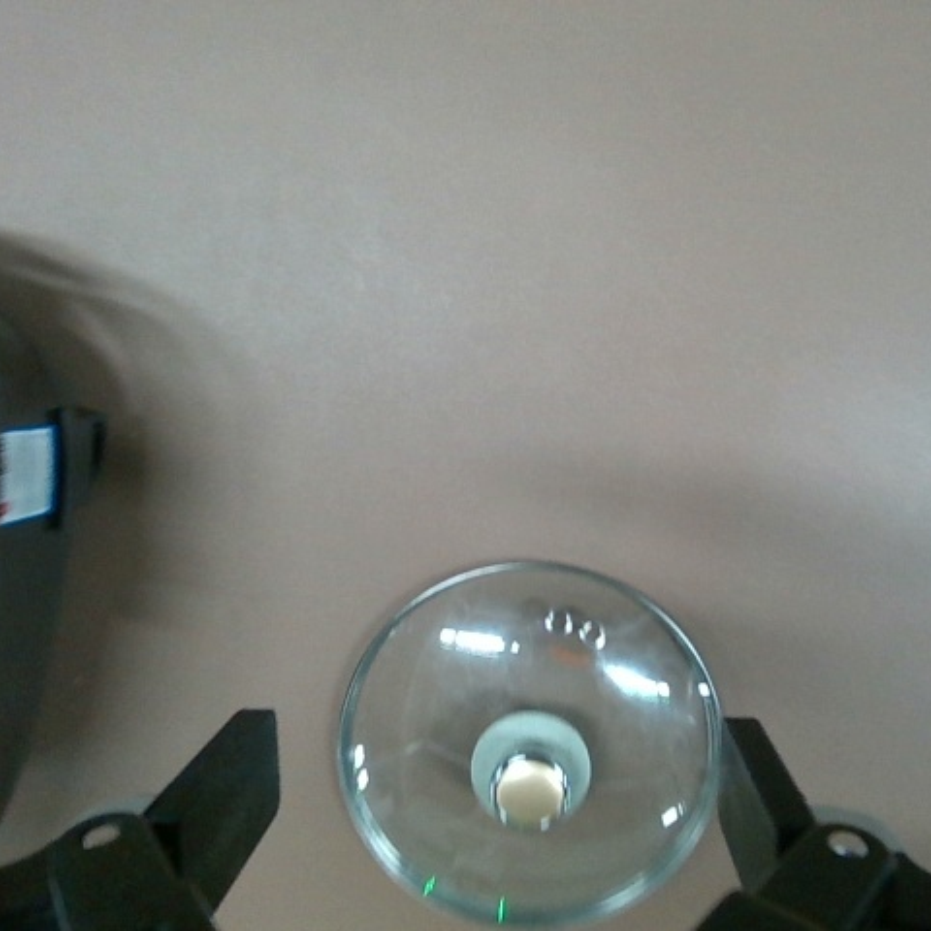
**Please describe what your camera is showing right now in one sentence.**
A clear glass lid with a knob in the middle is near the black gripper fingers above a plain greyish-beige surface, with a dark object bearing a white label at the left edge.

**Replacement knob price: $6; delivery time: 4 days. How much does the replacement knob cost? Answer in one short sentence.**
The replacement knob costs $6.

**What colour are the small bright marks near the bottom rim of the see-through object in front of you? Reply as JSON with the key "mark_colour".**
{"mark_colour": "green"}

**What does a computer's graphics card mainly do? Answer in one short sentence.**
It produces the images shown on the computer's display.

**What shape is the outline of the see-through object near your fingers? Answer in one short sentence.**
Its outline is round.

**Is the gripper lined up with the lid at <600, 660> to within 4.3 cm? Return JSON.**
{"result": false}

